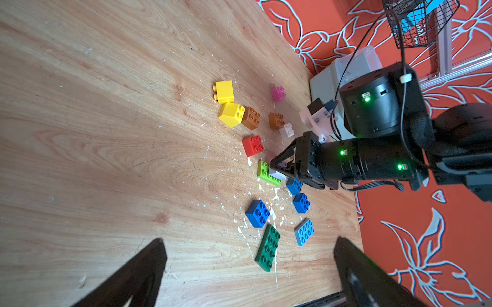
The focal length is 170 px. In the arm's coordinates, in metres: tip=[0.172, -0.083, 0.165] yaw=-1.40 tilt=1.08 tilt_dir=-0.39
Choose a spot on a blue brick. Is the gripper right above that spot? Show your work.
Blue brick: pixel (257, 213)
Spot straight below the gripper: (154, 233)
Gap right in the image ≈ 0.152 m
Gap up in the image ≈ 0.022 m
Image right, in the arm's axes = (cos(yaw), sin(yaw)) = (cos(-1.40), sin(-1.40)) = (0.170, -0.985)
Image up, in the arm's axes = (-sin(yaw), cos(yaw)) = (0.985, 0.170)
Move = gap right · image right + gap up · image up = 0.152 · (0.170, -0.985) + 0.022 · (0.985, 0.170) = (0.048, -0.146) m
Goal = tip + move = (0.172, -0.083) + (0.048, -0.146) = (0.220, -0.229) m
Distance to move = √(0.048² + (-0.146)²) = 0.154 m
Lined up (within 0.02 m)? 0.154 ≥ 0.02, so no
